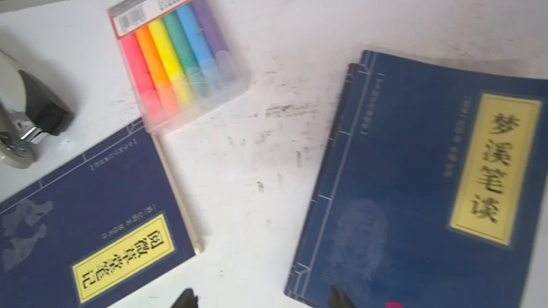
[INFO] depth at the book at (429,210): 173 mm.
[INFO] depth at the stapler at (7,96): 234 mm.
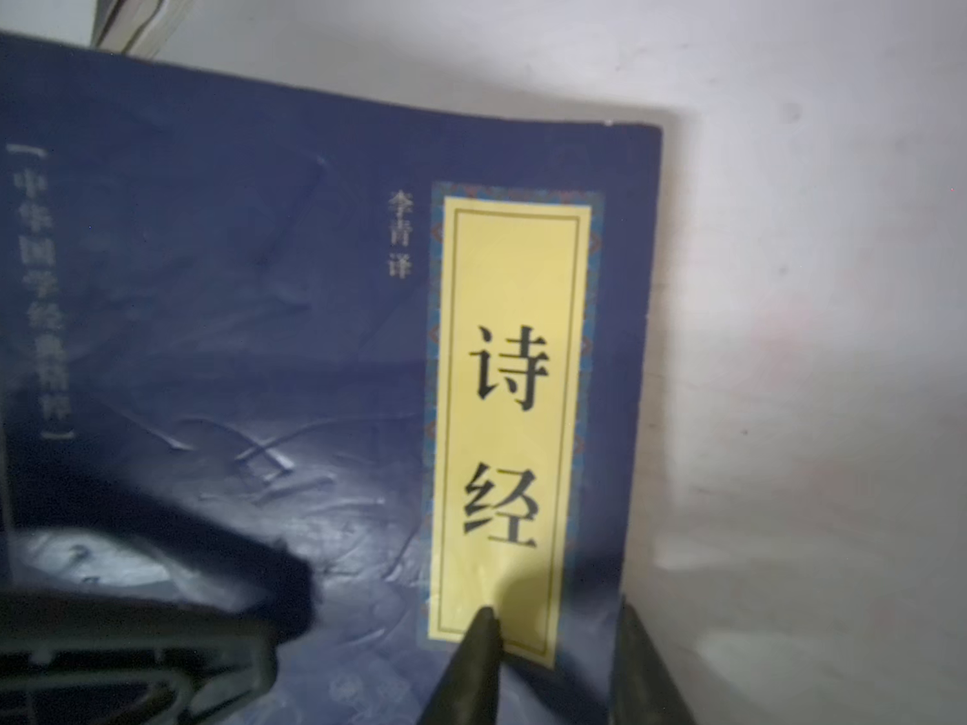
[INFO] depth at the flatter yellow paper-looking label at (507,402): 90 mm.
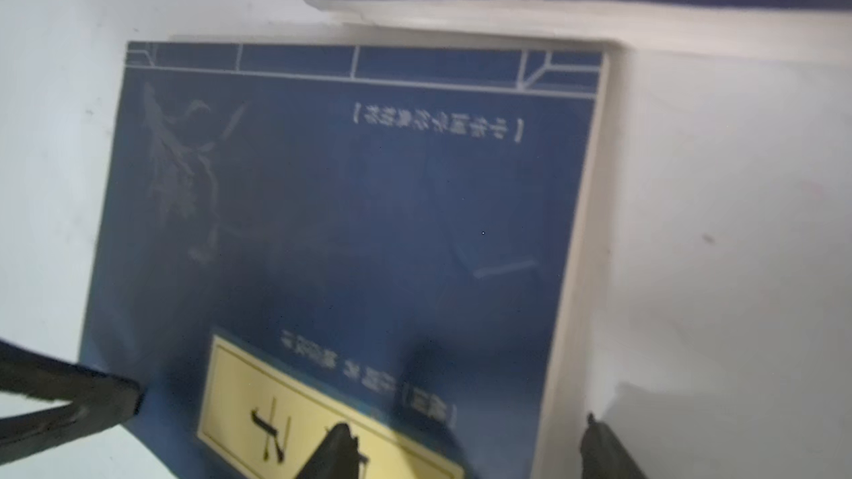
[INFO] depth at the dark blue yellow-labelled book at (357,225): 120 mm.
